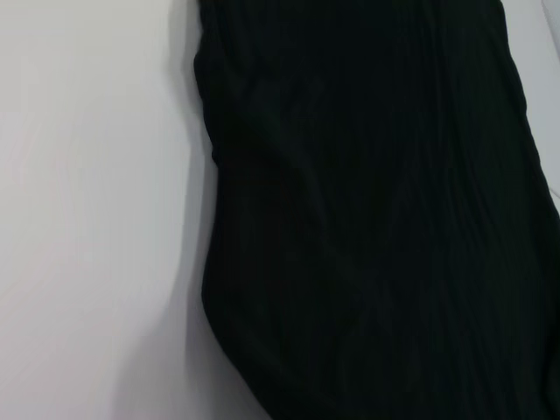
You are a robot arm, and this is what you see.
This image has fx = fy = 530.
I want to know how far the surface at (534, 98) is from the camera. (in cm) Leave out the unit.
73.4
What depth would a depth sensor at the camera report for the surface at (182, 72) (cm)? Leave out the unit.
24.2
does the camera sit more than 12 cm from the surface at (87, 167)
yes
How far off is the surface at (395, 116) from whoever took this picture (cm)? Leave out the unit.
38.5
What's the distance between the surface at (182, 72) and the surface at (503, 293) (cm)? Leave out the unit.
32.1
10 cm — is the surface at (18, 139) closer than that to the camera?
no
